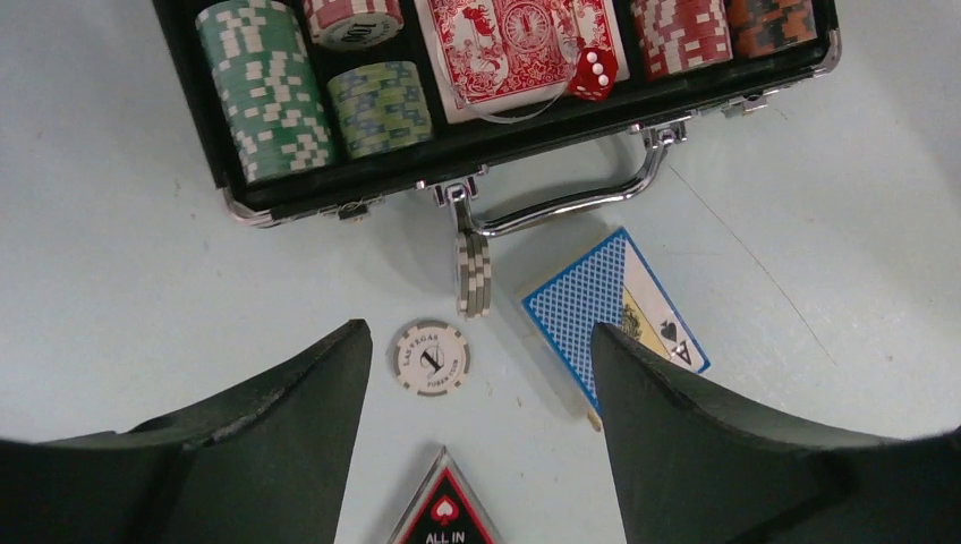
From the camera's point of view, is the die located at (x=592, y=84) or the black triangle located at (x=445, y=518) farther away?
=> The black triangle.
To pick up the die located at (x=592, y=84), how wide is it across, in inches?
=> 0.7 inches.
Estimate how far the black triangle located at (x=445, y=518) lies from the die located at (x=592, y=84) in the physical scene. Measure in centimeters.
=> 22.9 centimeters.
